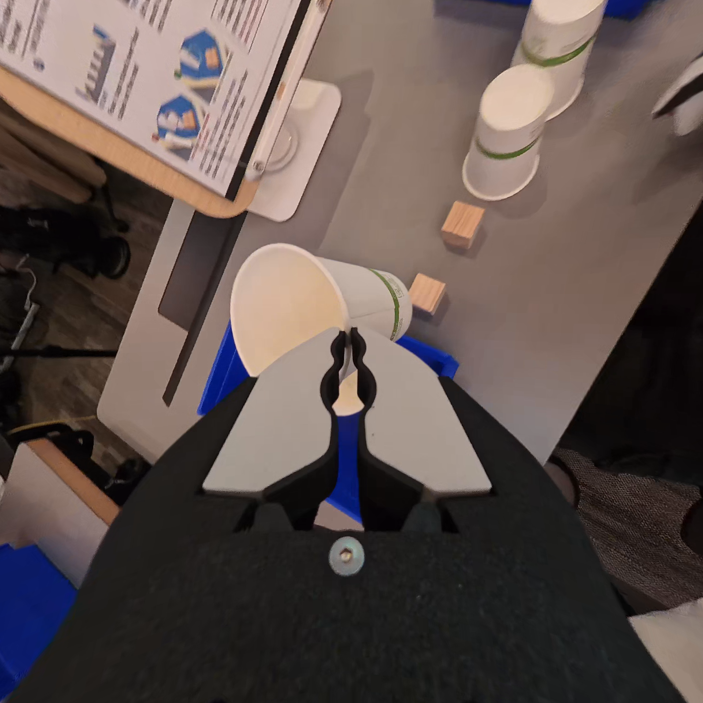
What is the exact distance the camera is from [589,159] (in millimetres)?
360

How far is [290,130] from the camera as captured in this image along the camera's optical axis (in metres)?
0.487

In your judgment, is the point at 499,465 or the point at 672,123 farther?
the point at 672,123

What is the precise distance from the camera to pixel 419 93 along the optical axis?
429mm

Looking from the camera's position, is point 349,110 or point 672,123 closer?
point 672,123

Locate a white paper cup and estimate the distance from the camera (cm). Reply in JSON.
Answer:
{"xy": [304, 304], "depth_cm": 17.5}

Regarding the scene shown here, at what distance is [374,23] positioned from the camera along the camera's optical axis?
0.454 m

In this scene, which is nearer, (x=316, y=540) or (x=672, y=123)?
(x=316, y=540)

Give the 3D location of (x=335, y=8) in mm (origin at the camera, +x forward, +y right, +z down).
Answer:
(476, -25, -553)

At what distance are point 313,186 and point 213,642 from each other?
54.1 centimetres

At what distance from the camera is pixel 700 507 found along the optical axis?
35.3 cm

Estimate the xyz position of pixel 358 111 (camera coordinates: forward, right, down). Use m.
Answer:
(0.459, 0.011, -0.374)

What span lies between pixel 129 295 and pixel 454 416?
2.051 m

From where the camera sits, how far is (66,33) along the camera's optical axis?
0.252m

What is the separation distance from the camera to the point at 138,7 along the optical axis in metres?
0.268

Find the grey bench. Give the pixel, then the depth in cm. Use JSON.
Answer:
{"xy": [532, 342], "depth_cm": 37.5}

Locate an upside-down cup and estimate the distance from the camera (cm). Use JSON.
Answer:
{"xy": [504, 140], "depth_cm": 30.5}

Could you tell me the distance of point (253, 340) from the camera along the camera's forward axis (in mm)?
174

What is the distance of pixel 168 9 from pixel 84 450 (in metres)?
1.317

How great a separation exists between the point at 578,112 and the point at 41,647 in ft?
3.275
